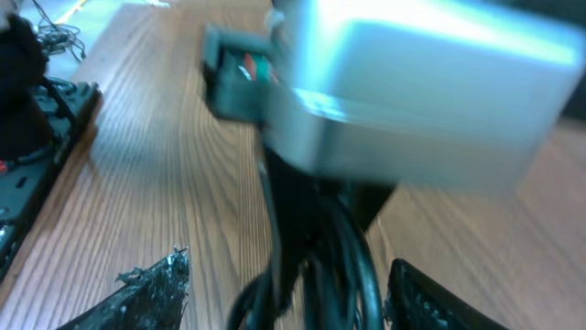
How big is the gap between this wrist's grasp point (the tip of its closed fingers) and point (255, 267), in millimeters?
210

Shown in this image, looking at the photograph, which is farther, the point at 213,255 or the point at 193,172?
the point at 193,172

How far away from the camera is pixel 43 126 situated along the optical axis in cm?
31.7

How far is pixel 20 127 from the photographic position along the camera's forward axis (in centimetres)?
29.5

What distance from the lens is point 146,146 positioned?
390mm

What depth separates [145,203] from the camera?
0.33 m

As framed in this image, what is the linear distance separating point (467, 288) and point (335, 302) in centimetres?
27.2

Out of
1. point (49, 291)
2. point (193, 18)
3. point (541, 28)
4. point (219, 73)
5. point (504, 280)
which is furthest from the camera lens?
point (193, 18)

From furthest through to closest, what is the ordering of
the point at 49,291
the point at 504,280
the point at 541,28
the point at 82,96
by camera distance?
1. the point at 82,96
2. the point at 504,280
3. the point at 49,291
4. the point at 541,28

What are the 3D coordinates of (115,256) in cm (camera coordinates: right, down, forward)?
(-16.8, 8.9, 28.3)

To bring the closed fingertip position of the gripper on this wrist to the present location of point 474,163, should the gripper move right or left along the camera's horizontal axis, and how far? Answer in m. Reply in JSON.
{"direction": "right", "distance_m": 0.026}

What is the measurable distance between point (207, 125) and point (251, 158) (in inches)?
3.66

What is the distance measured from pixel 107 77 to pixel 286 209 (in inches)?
20.31

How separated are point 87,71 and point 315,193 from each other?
1.818 ft

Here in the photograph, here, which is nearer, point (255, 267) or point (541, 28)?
point (541, 28)

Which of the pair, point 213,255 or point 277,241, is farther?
point 213,255

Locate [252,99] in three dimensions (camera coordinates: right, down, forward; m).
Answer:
(-0.012, -0.021, 0.096)

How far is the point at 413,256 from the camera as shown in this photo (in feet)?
1.05

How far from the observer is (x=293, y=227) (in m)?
0.11

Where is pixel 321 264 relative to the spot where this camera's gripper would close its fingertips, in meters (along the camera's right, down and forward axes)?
(0.012, 0.003, 0.016)

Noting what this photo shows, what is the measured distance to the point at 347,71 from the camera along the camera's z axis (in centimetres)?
3.7

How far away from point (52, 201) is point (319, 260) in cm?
33.6

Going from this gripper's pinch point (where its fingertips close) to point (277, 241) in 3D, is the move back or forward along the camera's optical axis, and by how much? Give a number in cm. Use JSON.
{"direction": "forward", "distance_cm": 2.0}

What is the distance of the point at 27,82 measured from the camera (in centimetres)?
27.3

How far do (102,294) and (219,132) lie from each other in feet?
0.79

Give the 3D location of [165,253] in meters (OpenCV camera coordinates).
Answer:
(-0.123, 0.088, 0.291)

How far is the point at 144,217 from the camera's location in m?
0.32
